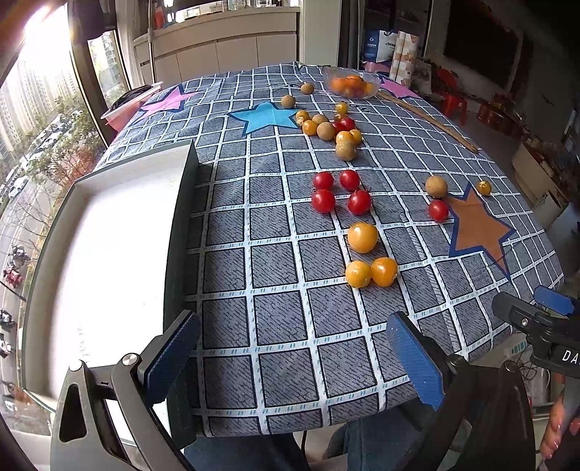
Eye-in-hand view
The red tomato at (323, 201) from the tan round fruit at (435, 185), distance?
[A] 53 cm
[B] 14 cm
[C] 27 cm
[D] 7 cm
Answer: B
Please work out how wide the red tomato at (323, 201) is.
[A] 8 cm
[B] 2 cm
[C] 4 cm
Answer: B
